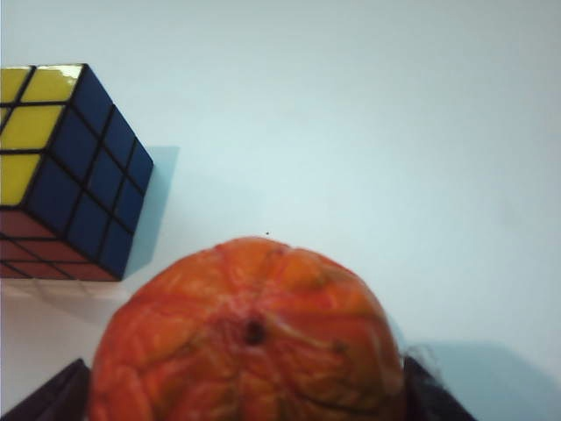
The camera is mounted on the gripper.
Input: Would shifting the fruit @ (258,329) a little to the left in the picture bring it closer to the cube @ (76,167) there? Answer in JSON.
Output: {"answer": "yes"}
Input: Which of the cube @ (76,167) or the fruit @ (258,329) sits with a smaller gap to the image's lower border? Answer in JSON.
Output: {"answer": "the fruit"}
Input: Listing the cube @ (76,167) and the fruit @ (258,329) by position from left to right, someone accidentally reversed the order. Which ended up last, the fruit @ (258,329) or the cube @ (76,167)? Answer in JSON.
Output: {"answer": "the cube"}
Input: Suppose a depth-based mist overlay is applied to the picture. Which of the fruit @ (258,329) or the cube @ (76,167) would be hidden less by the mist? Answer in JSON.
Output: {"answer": "the fruit"}
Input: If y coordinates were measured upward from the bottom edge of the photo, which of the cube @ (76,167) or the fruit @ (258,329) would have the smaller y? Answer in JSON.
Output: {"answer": "the fruit"}
